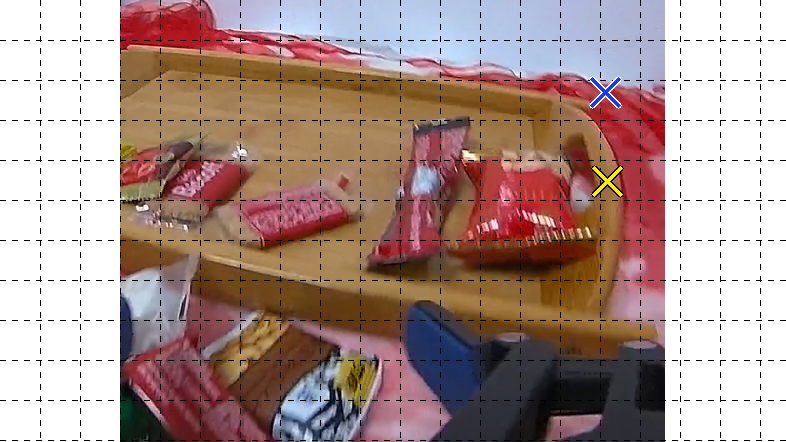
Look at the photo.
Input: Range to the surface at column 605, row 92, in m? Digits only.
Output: 0.546
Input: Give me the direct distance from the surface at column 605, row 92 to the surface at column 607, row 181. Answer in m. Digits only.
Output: 0.308
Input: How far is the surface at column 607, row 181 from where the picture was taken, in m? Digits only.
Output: 0.276
